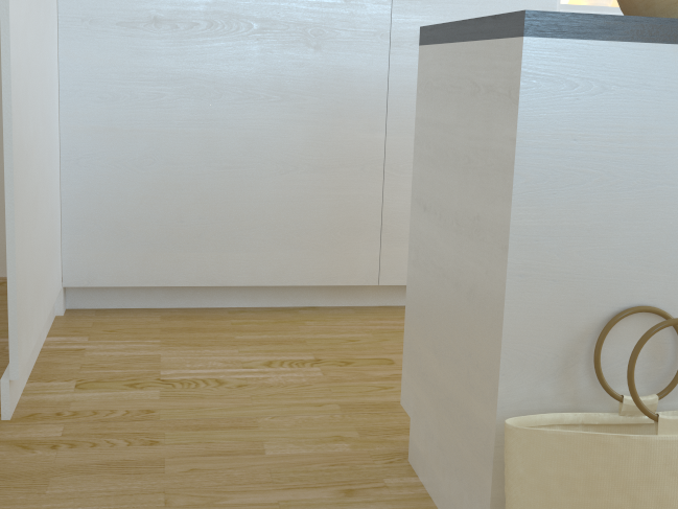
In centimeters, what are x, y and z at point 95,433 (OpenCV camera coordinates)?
(-57, 42, 216)

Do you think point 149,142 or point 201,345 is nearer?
point 201,345

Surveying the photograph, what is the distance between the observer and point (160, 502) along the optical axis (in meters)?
1.83

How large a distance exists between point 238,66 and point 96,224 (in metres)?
0.71

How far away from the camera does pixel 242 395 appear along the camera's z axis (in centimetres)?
244

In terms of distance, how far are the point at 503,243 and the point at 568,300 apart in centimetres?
14

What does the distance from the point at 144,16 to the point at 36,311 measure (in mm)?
1078

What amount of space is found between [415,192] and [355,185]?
1.25 metres

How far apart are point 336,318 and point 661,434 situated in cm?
190

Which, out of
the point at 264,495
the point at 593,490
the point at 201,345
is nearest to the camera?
the point at 593,490

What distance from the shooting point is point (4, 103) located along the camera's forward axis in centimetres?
208

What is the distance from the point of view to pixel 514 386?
1.52 meters

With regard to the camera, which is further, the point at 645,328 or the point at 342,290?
the point at 342,290

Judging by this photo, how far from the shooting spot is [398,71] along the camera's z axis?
10.5 feet

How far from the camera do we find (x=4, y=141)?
209 centimetres

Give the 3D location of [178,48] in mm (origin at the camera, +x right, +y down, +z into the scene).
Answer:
(-532, -680, 3050)

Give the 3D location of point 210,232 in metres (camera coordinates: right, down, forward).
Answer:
(-0.44, -0.08, 3.19)

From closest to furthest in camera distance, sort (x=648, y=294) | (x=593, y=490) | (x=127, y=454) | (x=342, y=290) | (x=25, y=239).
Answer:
(x=593, y=490), (x=648, y=294), (x=127, y=454), (x=25, y=239), (x=342, y=290)

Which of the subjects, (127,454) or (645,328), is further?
(127,454)

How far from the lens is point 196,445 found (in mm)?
2112

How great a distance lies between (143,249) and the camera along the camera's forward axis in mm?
3157

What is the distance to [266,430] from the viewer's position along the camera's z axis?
2218 mm

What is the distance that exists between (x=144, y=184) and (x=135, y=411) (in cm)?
103
